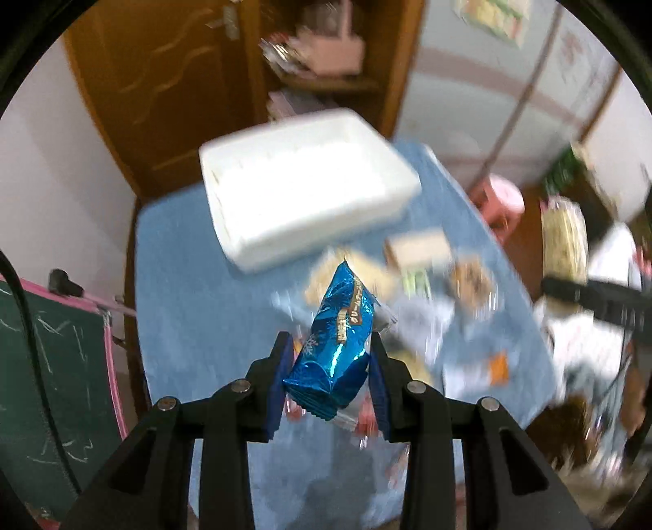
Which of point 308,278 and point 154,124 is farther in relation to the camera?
point 154,124

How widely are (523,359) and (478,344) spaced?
12.5cm

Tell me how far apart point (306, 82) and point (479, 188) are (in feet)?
3.69

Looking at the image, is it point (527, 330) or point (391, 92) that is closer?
point (527, 330)

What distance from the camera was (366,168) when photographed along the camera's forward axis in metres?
0.51

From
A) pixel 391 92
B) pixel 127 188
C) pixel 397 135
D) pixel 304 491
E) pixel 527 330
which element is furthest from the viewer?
pixel 127 188

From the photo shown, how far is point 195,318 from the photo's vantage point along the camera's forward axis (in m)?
0.36

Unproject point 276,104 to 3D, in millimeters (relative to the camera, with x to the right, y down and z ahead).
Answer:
(-221, -817, 971)

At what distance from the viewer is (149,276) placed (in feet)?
1.27

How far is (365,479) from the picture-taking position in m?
0.28

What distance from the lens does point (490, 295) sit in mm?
384

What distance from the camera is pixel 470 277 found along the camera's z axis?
0.38 meters

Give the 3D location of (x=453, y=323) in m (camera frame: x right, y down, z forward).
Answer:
(0.218, 0.079, 0.376)

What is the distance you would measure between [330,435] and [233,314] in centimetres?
23.3

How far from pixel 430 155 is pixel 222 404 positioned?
66.4cm

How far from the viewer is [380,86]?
2.192 ft

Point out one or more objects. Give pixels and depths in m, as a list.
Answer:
- blue table cloth [183,294]: 0.378 m
- shiny blue snack packet [338,343]: 0.108 m
- white rectangular bin [302,192]: 0.468 m

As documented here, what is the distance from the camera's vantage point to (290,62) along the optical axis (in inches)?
28.23
